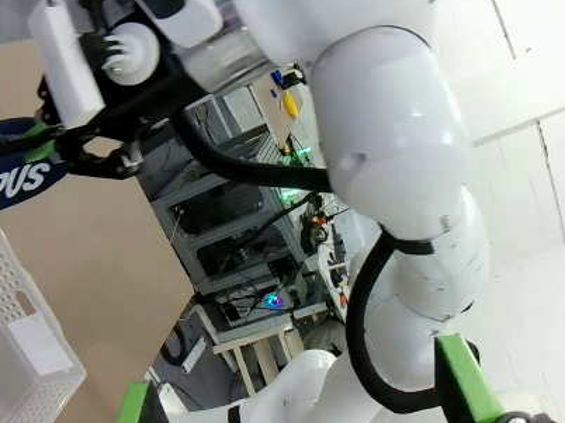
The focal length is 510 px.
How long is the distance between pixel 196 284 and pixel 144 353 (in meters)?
1.881

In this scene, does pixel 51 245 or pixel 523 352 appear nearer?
pixel 51 245

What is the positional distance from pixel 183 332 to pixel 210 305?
0.259 meters

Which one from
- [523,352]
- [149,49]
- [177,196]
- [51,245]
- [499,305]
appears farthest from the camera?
[499,305]

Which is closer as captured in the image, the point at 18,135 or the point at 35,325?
the point at 18,135

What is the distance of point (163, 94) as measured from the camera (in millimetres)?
330

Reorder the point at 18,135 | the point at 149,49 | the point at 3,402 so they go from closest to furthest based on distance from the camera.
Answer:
the point at 149,49, the point at 18,135, the point at 3,402

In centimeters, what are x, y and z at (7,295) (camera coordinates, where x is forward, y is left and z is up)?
(54.8, 33.1, -10.0)

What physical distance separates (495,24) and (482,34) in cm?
14.1

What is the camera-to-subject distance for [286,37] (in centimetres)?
30.6

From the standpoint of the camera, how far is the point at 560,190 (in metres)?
4.155

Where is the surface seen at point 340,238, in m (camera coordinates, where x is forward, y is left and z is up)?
(2.663, -0.306, -0.139)

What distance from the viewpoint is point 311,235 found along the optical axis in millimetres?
2573

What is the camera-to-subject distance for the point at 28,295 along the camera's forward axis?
21.40 inches

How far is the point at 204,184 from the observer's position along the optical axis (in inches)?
96.94

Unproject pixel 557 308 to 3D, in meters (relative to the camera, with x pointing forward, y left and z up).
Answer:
(3.585, -2.171, -0.756)

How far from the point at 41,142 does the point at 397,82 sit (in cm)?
28.0

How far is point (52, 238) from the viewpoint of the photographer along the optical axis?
71.3cm

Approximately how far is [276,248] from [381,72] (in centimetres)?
237.3

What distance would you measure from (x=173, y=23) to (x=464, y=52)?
407.7 cm

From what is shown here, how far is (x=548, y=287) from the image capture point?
389.7 cm

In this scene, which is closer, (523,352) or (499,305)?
(523,352)

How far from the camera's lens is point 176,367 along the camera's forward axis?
8.014 feet
